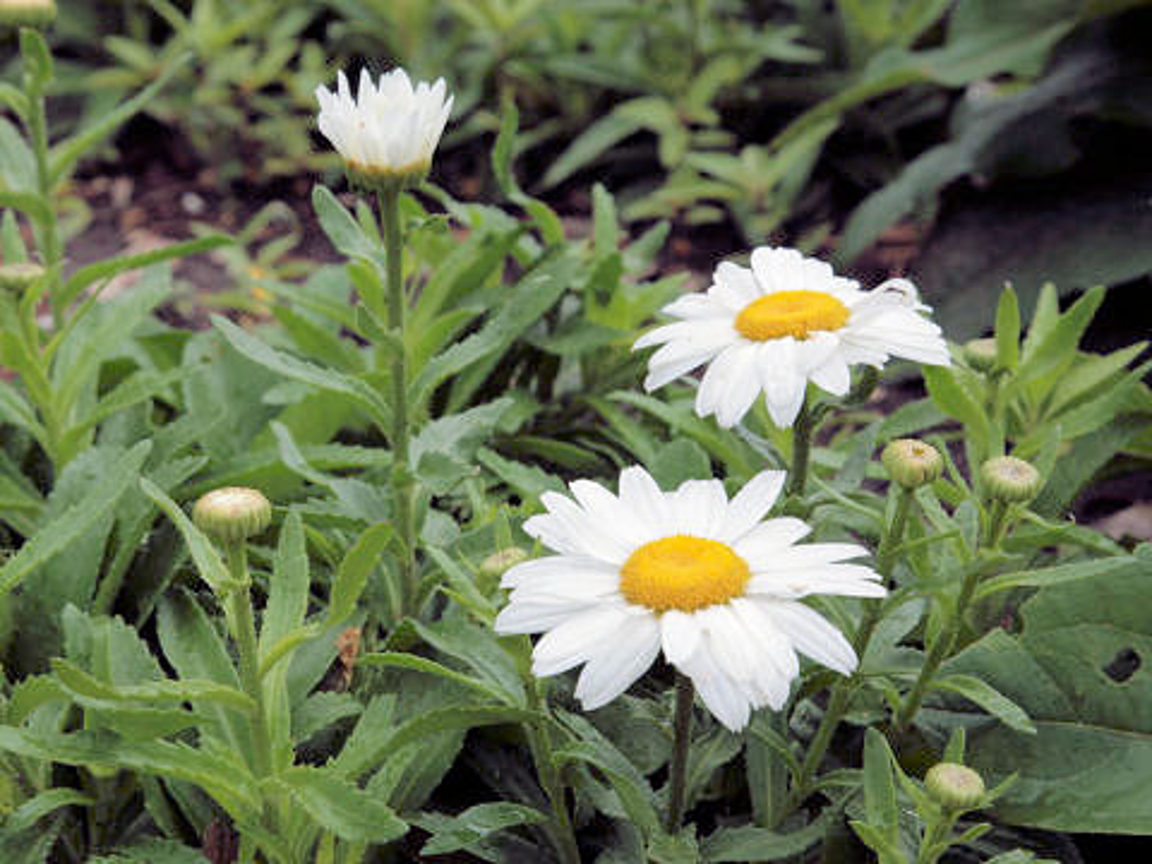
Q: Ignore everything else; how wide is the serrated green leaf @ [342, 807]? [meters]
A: approximately 0.010 m
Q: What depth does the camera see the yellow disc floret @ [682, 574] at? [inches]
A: approximately 16.0 in
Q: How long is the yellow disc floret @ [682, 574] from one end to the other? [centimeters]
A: approximately 2.5 cm
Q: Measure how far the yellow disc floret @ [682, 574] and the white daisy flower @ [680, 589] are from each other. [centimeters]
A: approximately 0.4 cm
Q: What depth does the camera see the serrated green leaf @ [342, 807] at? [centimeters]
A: approximately 43.6 cm
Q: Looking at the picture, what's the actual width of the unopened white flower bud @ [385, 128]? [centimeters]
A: approximately 2.7 cm
